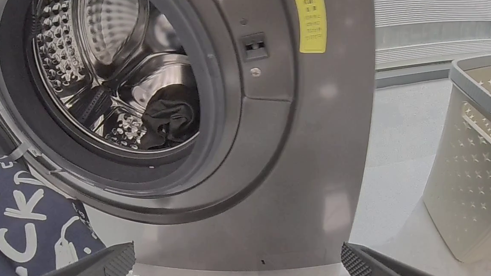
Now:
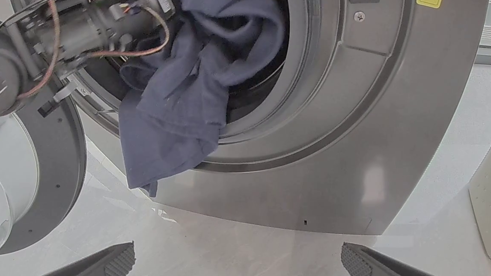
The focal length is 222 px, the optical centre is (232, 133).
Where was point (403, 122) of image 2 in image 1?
[321, 156]
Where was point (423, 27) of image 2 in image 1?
[313, 71]
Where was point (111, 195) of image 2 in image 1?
hidden
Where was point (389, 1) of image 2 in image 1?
[278, 55]
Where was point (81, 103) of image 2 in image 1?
[34, 163]
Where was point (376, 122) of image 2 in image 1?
[296, 160]
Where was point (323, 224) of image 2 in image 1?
[281, 261]
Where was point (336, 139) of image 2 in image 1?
[264, 180]
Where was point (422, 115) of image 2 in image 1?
[337, 147]
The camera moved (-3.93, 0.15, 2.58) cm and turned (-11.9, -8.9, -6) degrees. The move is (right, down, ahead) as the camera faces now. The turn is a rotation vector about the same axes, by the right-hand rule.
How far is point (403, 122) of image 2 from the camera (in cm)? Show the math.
Match in image 1: (321, 156)
Lens distortion: too large to triangulate
Depth by eye ≈ 18.1 cm
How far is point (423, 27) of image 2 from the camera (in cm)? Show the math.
Match in image 1: (313, 71)
Lens distortion: too large to triangulate
Depth by eye ≈ 11.8 cm
